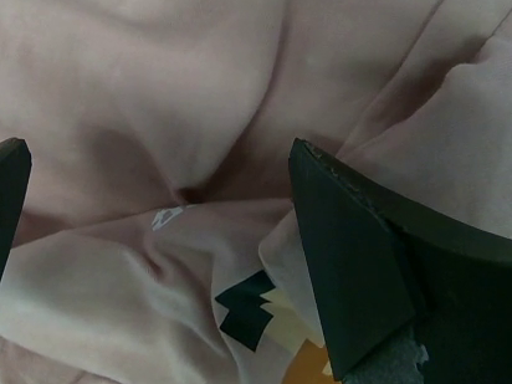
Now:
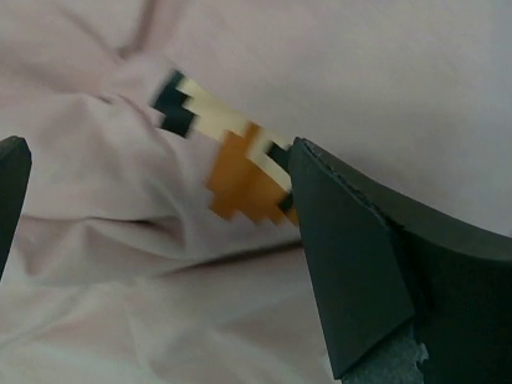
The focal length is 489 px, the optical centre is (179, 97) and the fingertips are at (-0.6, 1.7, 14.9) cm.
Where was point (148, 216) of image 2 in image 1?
out of view
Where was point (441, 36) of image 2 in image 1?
out of view
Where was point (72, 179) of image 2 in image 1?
[92, 329]
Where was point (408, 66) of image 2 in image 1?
out of view
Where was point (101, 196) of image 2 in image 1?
[124, 360]
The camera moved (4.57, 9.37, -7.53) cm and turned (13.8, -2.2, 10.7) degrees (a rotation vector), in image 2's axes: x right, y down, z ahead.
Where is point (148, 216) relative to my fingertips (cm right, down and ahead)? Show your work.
In image 1: out of view, so can't triangulate
Depth by eye ≈ 22.0 cm
Right of the camera = (x - centre x) * depth / focal length = (148 - 179) * 22.0 / 489 = -1.4 cm
Down from the camera = (y - centre y) * depth / focal length = (216 - 97) * 22.0 / 489 = 5.4 cm
From the fingertips = (right, down, depth) - fingertips = (-1.4, 5.4, 22.0) - (-0.6, 1.7, 14.9) = (-0.8, 3.7, 7.1) cm
Between the fingers? no
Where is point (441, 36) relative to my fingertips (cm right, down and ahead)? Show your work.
In image 1: out of view, so can't triangulate
Depth by eye ≈ 18.2 cm
Right of the camera ≈ 9.9 cm
Down from the camera ≈ -2.3 cm
From the fingertips = (right, down, depth) - fingertips = (9.9, -2.3, 18.2) - (-0.6, 1.7, 14.9) = (10.5, -4.0, 3.3) cm
Between the fingers? no
